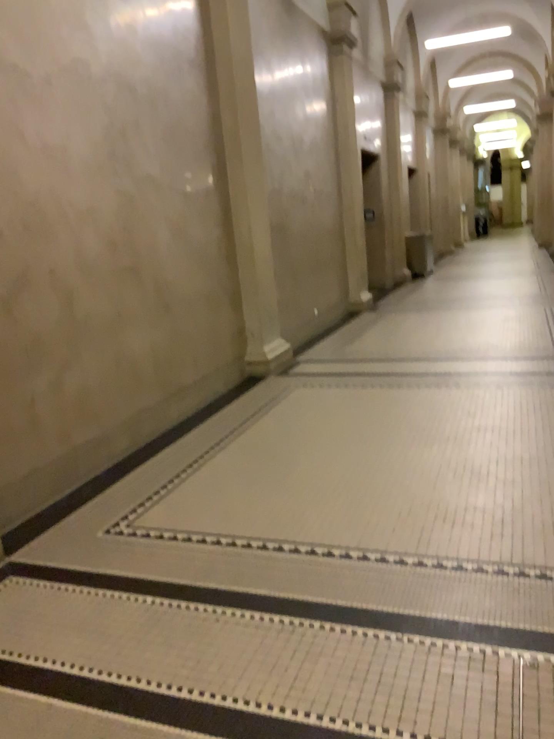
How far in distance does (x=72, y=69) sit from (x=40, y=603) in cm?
315

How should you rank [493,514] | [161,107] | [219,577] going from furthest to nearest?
[161,107]
[493,514]
[219,577]

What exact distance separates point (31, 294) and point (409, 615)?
2.65 metres

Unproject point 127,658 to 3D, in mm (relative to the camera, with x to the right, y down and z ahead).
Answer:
(-515, 1027, 2143)

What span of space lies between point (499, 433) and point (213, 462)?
177 centimetres

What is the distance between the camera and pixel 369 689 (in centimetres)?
189

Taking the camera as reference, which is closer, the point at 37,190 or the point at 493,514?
the point at 493,514

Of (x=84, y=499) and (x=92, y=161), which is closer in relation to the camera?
(x=84, y=499)

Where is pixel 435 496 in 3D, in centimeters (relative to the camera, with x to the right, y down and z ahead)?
(80, 67, 308)

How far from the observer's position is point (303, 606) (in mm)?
2326

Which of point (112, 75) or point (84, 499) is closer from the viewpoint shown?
point (84, 499)

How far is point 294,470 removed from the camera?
3.57 metres

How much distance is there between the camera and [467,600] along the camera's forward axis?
2.27 m

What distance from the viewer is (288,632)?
218 cm

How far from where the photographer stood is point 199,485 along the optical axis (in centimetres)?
350

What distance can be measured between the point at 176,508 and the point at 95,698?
51.5 inches

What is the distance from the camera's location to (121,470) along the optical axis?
12.6 feet

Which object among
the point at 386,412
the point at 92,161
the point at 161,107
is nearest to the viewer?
the point at 92,161

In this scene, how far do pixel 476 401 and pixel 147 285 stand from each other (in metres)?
2.58

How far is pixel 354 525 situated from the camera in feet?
9.45

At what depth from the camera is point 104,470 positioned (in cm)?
389

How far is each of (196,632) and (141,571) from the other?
54 cm

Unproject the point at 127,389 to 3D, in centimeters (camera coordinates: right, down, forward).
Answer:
(-108, 20, 448)
